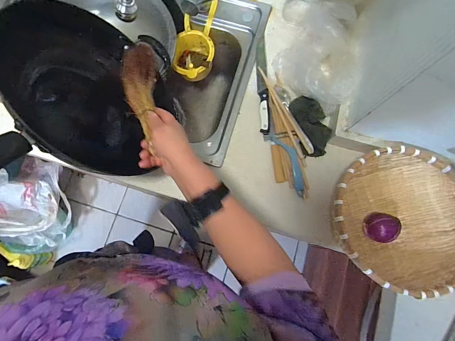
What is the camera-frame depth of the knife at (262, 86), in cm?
63.9
